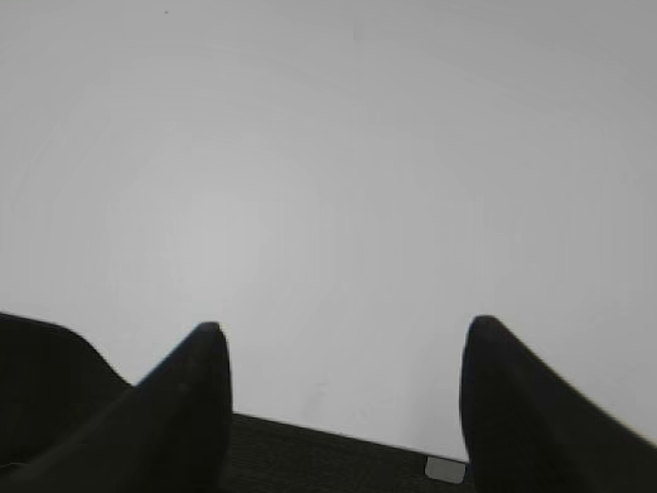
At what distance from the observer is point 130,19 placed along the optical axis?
0.383 m

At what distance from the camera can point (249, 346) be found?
31.5 cm

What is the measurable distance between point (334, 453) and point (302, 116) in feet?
2.518

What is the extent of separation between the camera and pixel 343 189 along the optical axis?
0.344 m

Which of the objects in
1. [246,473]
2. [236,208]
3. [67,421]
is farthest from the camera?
[246,473]

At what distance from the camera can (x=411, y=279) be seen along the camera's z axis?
1.071 feet

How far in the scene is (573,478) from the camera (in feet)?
0.228

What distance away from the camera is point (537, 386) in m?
0.090

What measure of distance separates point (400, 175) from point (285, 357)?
119 millimetres

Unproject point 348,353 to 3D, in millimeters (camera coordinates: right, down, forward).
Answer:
(10, 54, 314)

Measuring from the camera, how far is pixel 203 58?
374mm

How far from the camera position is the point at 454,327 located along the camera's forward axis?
0.318 m

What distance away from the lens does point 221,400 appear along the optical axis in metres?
0.112

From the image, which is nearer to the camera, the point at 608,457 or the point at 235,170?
the point at 608,457

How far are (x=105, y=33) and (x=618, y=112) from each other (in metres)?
0.310

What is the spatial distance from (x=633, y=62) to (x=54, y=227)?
13.76 inches

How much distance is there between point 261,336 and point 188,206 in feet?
0.273

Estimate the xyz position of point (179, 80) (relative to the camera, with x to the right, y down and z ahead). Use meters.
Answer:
(-0.087, -0.098, 0.369)

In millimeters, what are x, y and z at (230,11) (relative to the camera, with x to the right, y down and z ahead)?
(-61, -145, 386)

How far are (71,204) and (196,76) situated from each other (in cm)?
10.3

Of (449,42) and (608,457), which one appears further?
(449,42)

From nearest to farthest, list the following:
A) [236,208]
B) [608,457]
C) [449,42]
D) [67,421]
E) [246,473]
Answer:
[608,457] < [67,421] < [236,208] < [449,42] < [246,473]

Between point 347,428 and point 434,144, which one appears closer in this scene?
point 347,428
